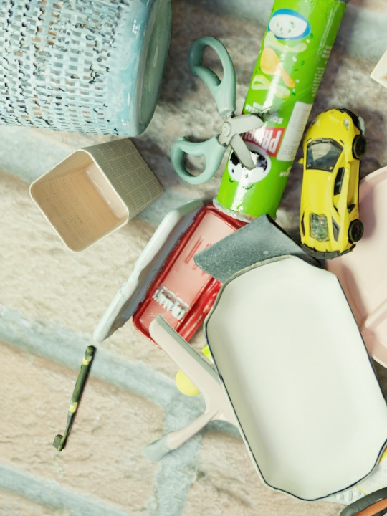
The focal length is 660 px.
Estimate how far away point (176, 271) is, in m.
0.704
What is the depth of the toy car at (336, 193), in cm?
68.3
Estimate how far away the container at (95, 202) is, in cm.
72.9
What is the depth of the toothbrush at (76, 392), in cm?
90.4
